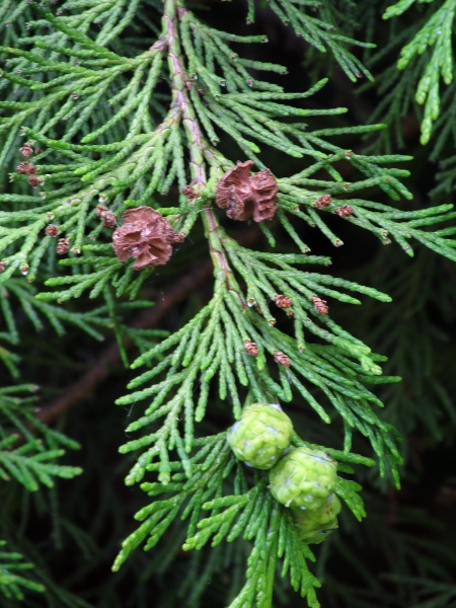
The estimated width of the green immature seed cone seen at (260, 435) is 0.4 inches.
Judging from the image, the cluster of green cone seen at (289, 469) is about 0.9 inches long.
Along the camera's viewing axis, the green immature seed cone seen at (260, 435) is 6.3 inches out.
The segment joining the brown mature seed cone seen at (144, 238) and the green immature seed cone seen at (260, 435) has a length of 1.4 inches.
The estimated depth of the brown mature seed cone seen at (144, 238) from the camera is 6.7 inches.
